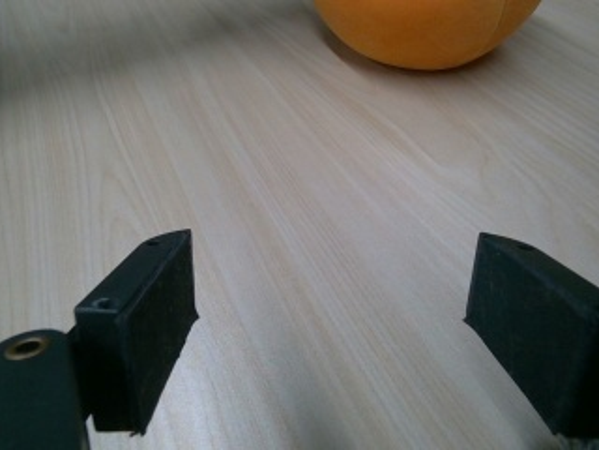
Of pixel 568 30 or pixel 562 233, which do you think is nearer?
pixel 562 233

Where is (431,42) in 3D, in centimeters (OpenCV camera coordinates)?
(7.2, -10.0, 22.3)

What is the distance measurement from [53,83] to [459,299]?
32.0 cm

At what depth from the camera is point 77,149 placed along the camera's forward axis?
252mm

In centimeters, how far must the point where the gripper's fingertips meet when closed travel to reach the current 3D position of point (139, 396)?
5.9

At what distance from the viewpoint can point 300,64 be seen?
11.15 inches

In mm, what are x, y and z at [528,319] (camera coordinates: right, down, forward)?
(44, 18, 79)

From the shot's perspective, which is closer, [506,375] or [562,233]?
[506,375]

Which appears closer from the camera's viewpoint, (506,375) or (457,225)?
(506,375)

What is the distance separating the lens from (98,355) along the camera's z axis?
66mm

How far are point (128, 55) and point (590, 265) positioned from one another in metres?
0.334

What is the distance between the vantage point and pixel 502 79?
0.815 feet

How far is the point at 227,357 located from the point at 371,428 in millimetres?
60

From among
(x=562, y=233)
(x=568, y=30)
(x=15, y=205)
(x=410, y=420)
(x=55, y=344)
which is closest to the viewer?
(x=55, y=344)

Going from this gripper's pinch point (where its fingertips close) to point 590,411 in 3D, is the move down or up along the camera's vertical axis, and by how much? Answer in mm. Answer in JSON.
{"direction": "down", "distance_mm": 25}

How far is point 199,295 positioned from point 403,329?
8.7cm

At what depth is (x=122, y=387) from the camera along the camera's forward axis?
0.223ft

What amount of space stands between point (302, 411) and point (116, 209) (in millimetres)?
144

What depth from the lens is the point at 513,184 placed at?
0.198 metres

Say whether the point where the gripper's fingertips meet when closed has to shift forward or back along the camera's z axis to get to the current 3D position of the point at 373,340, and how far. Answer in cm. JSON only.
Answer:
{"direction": "forward", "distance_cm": 4.6}

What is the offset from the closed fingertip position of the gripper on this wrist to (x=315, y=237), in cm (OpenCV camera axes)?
(0.1, -0.1, 7.9)

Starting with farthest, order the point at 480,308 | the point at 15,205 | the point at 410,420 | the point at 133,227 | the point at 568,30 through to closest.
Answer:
1. the point at 568,30
2. the point at 15,205
3. the point at 133,227
4. the point at 410,420
5. the point at 480,308

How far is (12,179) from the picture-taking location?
241 mm

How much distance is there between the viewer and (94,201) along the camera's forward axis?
0.728 feet

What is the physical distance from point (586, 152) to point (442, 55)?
3.58 inches

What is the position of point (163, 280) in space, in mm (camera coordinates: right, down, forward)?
(-27, 11, 81)

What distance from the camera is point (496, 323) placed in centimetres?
8.9
